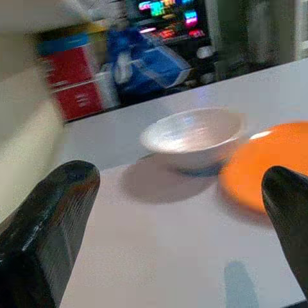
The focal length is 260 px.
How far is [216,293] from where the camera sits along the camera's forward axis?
0.731ft

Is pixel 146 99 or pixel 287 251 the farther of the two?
pixel 146 99

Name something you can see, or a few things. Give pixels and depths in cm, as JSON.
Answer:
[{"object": "bowl", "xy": [193, 136], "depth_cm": 44.7}]

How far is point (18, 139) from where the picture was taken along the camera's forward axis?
512 millimetres

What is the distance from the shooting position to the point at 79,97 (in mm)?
844

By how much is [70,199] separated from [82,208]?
0.042 ft

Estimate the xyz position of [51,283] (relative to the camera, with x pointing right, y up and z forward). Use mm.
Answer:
(-26, -33, 66)

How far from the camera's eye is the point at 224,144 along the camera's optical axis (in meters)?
0.320

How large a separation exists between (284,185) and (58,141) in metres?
0.762

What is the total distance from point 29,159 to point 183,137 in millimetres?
322

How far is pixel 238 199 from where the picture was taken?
0.999ft

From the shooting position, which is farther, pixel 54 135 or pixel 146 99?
pixel 146 99

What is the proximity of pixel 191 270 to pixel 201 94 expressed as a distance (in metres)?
0.615

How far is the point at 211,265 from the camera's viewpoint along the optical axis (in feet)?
0.815

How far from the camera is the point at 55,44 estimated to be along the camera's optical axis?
0.820 metres

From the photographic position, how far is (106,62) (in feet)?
2.931

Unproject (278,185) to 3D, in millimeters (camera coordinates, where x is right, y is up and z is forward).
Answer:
(43, -11, 89)

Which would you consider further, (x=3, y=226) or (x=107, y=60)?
(x=107, y=60)
